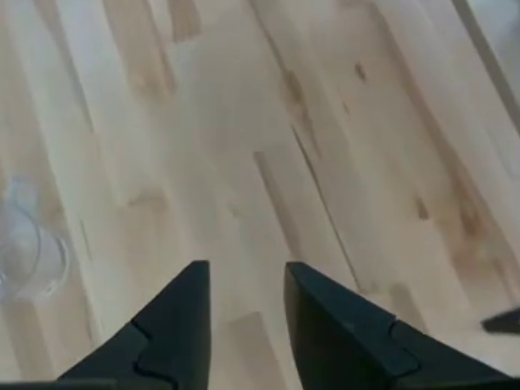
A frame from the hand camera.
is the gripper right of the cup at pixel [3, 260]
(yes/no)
Yes.
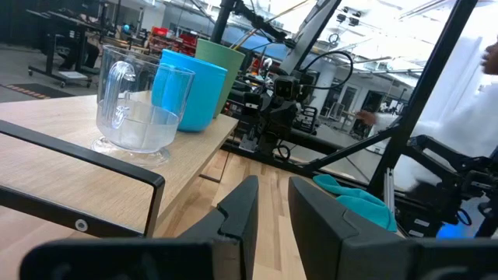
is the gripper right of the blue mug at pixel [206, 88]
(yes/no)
Yes.
